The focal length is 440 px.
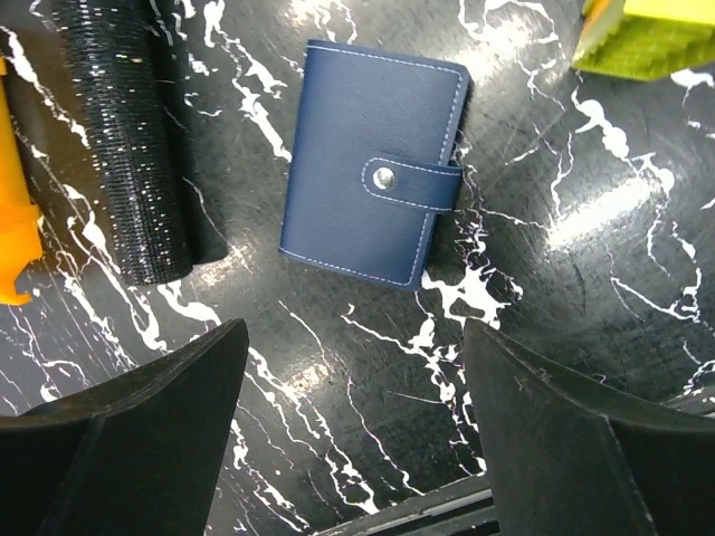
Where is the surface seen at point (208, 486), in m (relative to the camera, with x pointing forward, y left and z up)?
(0.112, 0.039, -0.055)

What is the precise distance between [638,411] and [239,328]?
10.9 centimetres

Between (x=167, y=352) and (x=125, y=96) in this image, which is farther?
(x=167, y=352)

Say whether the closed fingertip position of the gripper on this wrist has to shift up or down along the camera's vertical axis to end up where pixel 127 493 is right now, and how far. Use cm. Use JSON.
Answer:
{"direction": "down", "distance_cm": 1.7}

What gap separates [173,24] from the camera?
228 millimetres

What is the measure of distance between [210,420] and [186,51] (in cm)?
20.2

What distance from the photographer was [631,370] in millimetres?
211

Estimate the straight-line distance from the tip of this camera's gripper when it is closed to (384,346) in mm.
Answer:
102

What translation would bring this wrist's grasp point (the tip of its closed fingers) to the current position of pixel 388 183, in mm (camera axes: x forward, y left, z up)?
(48, -15, 60)

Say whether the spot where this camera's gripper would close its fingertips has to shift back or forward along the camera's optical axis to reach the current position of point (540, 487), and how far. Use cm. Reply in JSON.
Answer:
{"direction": "back", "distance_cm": 6.2}

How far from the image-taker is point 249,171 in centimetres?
24.0

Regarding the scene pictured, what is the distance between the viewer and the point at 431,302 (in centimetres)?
23.1

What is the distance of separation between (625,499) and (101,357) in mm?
343

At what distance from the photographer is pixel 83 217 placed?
0.284m

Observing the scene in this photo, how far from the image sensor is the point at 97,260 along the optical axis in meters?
0.291

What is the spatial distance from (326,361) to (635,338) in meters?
0.162

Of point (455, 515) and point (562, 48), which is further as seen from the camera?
point (455, 515)

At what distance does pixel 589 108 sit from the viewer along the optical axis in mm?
185

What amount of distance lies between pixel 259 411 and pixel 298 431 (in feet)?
0.096

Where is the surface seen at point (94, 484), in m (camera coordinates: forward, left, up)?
(0.064, 0.039, -0.031)

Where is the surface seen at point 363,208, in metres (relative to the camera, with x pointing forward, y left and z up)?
(0.208, -0.003, 0.030)

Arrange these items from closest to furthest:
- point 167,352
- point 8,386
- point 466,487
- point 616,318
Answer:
point 616,318 < point 466,487 < point 167,352 < point 8,386

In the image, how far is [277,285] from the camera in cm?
25.6

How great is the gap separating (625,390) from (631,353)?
0.020 m

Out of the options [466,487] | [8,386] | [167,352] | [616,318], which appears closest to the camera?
[616,318]

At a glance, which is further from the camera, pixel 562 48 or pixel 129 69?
pixel 129 69

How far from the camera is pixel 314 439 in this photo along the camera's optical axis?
0.922ft
